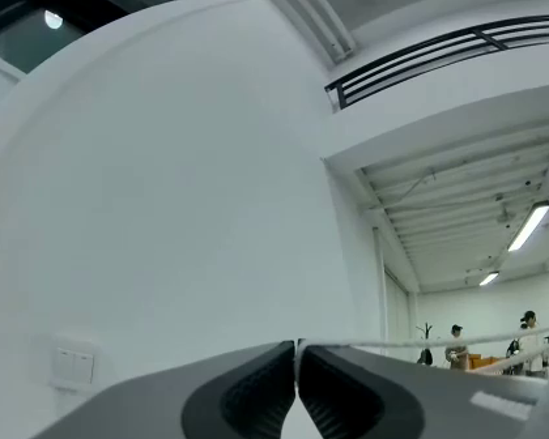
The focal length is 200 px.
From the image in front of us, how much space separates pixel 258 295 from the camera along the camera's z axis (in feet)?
1.875

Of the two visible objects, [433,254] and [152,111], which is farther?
[433,254]

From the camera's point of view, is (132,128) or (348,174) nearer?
(132,128)

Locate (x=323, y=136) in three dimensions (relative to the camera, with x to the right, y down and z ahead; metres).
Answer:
(0.337, -0.598, 1.344)

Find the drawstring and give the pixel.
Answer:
(443, 340)

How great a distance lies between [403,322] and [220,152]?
4630 mm

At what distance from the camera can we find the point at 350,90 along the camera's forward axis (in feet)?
5.670

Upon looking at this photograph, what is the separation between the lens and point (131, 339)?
0.991 feet

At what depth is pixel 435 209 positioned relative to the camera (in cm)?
183.1

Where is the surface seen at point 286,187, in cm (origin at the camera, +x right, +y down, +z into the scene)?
(5.3, -14.0, 85.9)

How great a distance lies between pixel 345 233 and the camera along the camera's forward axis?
1270 millimetres

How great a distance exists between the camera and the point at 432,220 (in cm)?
201.2

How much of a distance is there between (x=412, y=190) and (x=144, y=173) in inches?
80.17

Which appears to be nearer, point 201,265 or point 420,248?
point 201,265

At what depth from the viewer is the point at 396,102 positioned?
1022 millimetres

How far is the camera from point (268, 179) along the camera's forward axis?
779mm

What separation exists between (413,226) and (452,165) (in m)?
1.108

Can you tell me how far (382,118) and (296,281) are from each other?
3.557ft
